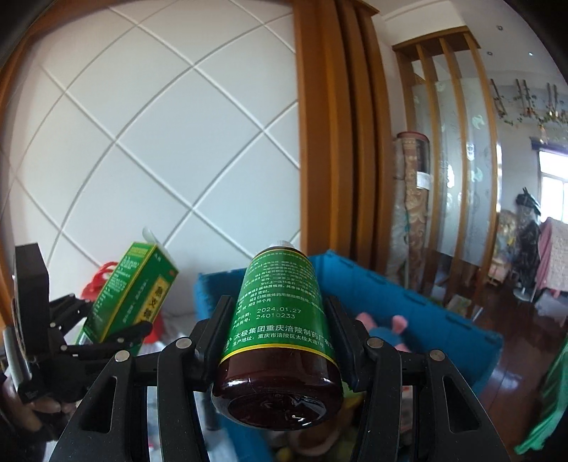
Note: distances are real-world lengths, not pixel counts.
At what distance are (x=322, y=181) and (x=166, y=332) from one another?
0.86 m

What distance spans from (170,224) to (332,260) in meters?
0.59

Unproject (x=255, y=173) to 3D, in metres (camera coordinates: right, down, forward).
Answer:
(-0.098, -0.278, 0.840)

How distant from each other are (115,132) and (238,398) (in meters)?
0.91

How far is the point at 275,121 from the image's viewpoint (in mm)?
814

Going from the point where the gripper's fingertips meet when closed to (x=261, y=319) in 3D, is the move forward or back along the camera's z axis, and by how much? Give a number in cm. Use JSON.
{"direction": "back", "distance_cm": 4.4}

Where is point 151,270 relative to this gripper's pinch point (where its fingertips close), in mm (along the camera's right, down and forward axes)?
(-135, -8, 71)

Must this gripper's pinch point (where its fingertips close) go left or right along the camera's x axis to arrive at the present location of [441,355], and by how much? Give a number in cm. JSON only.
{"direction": "right", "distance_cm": 6.3}

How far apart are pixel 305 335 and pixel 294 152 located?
2.984 feet

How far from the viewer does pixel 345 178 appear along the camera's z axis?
83.7 centimetres

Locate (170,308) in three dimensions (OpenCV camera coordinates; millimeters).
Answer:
(-461, 277, 821)

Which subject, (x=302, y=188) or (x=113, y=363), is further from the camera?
(x=302, y=188)

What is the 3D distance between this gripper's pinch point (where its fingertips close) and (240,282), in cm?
46.7

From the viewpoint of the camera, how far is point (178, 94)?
0.63 m

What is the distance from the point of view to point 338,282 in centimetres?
61.7

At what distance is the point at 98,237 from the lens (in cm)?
63.2

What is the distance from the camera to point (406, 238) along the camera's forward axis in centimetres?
106.5

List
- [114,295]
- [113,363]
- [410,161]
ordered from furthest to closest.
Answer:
[410,161], [114,295], [113,363]

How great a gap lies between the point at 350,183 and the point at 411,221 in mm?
527

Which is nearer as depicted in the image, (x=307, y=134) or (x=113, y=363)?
(x=113, y=363)

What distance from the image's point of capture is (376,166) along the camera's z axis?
0.93 meters

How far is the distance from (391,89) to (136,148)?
4.909 ft

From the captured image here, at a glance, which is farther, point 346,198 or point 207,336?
point 346,198

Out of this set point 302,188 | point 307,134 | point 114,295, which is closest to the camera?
point 114,295

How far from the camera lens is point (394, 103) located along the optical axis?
3.541ft

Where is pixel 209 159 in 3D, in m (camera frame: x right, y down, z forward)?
(-0.262, -0.316, 0.754)

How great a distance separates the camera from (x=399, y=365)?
6.0 cm
